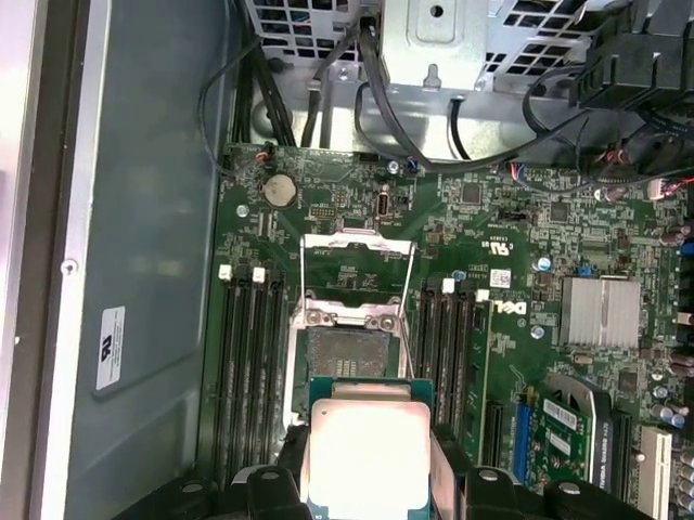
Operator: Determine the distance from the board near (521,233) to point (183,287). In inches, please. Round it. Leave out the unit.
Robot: 8
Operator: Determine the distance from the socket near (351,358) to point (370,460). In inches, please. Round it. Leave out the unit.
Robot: 5
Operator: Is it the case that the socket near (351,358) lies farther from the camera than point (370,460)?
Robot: yes
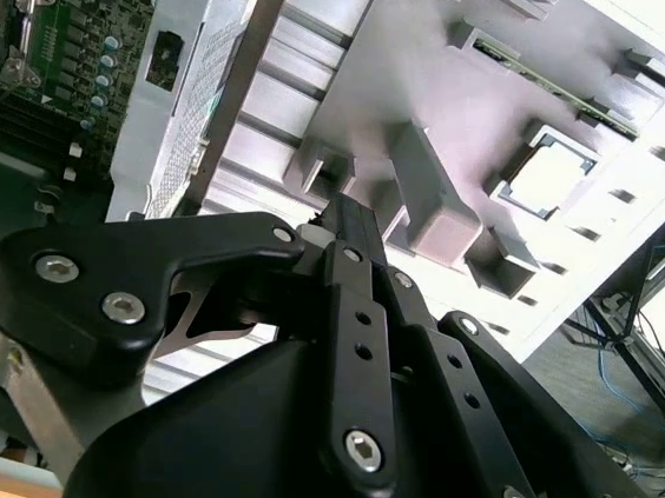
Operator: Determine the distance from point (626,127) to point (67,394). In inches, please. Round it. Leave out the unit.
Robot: 14
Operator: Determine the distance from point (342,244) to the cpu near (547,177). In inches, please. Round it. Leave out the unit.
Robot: 11
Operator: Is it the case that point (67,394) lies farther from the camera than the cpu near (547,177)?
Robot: no
